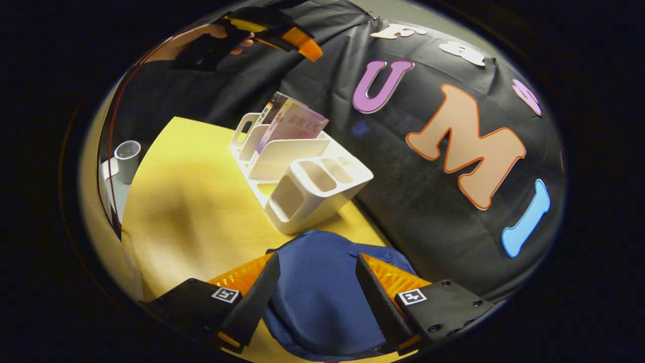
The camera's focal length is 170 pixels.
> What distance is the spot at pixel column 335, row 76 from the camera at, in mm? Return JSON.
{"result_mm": 680}
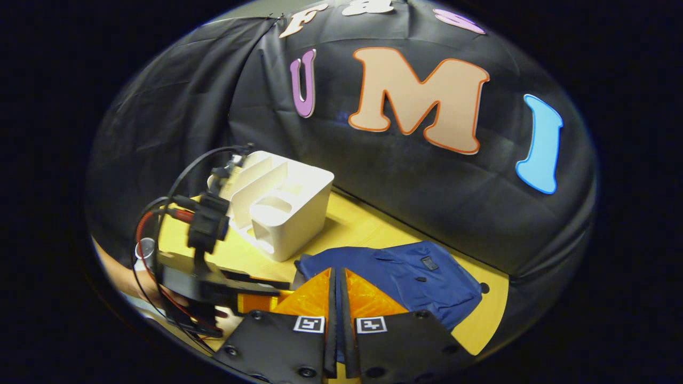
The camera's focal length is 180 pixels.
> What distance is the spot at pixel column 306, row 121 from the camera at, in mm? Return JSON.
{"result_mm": 584}
